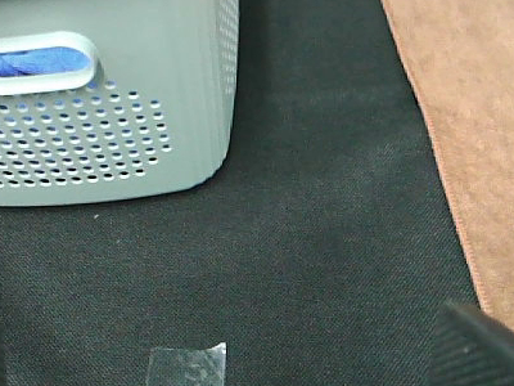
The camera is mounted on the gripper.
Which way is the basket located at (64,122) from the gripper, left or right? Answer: Going by the photo, left.
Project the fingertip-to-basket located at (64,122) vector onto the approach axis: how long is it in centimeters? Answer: It's 24.6 centimetres.
